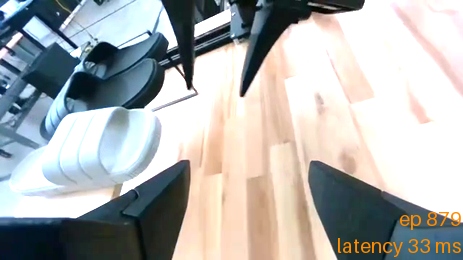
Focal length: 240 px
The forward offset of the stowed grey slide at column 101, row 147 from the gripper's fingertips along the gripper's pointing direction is 14.6 cm.
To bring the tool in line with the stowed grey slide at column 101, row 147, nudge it left.
